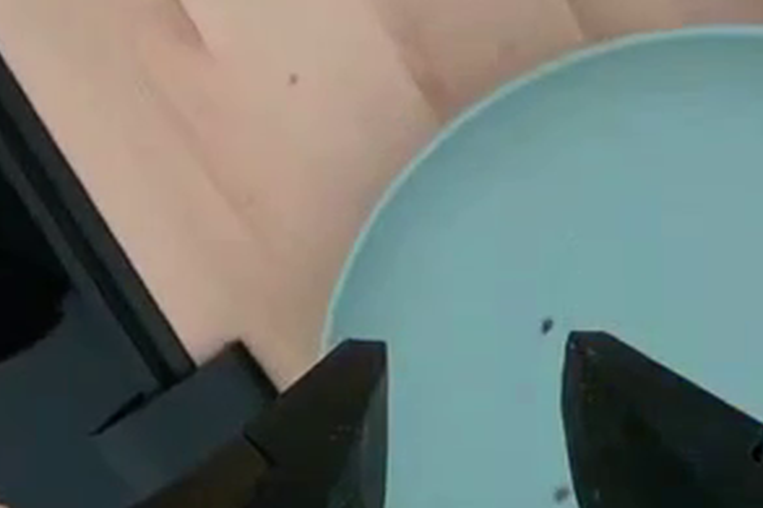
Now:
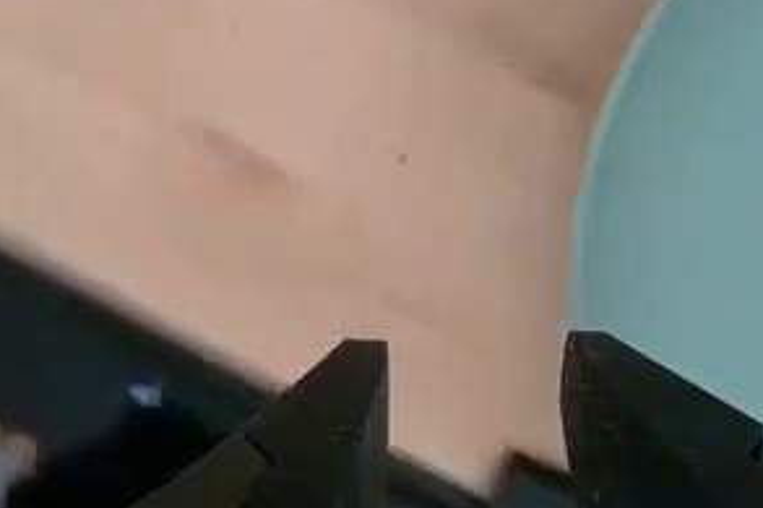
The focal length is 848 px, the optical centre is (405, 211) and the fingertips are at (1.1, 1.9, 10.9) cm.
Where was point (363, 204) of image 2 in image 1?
[246, 98]
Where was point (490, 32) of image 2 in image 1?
[405, 29]
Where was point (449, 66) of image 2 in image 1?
[364, 32]
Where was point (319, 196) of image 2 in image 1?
[216, 71]
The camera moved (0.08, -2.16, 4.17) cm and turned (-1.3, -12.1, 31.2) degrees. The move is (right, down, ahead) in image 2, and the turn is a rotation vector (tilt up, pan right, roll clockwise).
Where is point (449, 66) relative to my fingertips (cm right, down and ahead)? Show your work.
Match in image 1: (364, 32)
Lens distortion: small
Corrected for the turn = (364, 32) rotated by (1.3, 12.1, -31.2) degrees = (443, 12)
Shift in y = 12 - 66 = -54 px
Pixels from centre = 12 - 211 = -199 px
Depth = (focal length * move down - pixels from centre * move ahead) / shift = (848 * (-2.16) - (-199) * 4.17) / (-54) = (-1831.68 - (-829.83)) / (-54) = -1001.85 / (-54) = 18.6 cm
Right of the camera = (x - centre x) * depth / focal length = (449 - 405) * 18.6 / 848 = 1.0 cm
Down from the camera = (y - centre y) * depth / focal length = (66 - 211) * 18.6 / 848 = -3.2 cm
Offset = (right, down, depth) - fingertips = (1.0, -3.2, 18.6) - (1.1, 1.9, 10.9) = (-0.1, -5.1, 7.7) cm
Between the fingers? no
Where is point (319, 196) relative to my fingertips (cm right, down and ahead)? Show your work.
Match in image 1: (216, 71)
Lens distortion: small
Corrected for the turn = (216, 71) rotated by (1.3, 12.1, -31.2) degrees = (341, 125)
Shift in y = 125 - 196 = -71 px
Pixels from centre = 125 - 211 = -86 px
Depth = (focal length * move down - pixels from centre * move ahead) / shift = (848 * (-2.16) - (-86) * 4.17) / (-71) = (-1831.68 - (-358.62)) / (-71) = -1473.06 / (-71) = 20.7 cm
Right of the camera = (x - centre x) * depth / focal length = (319 - 405) * 20.7 / 848 = -2.1 cm
Down from the camera = (y - centre y) * depth / focal length = (196 - 211) * 20.7 / 848 = -0.4 cm
Offset = (right, down, depth) - fingertips = (-2.1, -0.4, 20.7) - (1.1, 1.9, 10.9) = (-3.2, -2.3, 9.8) cm
Between the fingers? no
